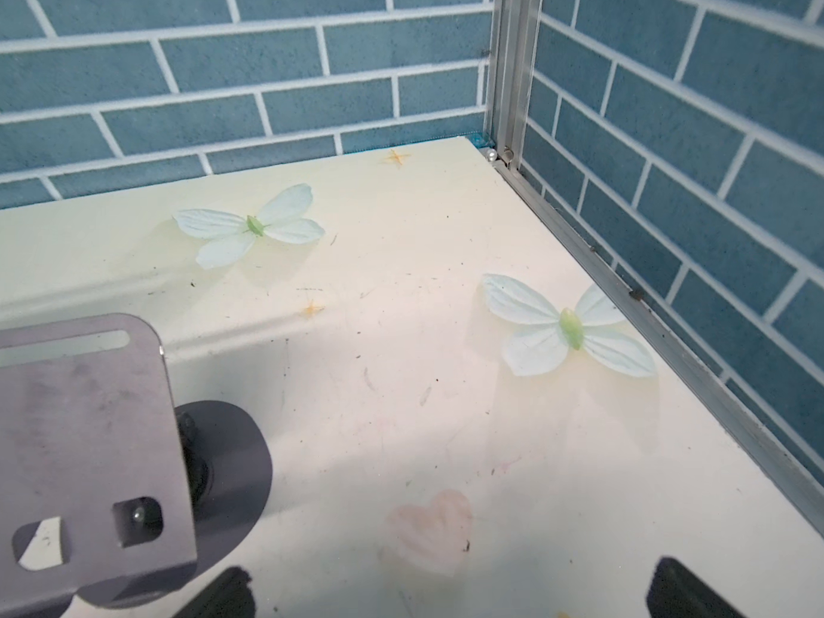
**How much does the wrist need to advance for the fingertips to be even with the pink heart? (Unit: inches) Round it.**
Roughly 2 in.

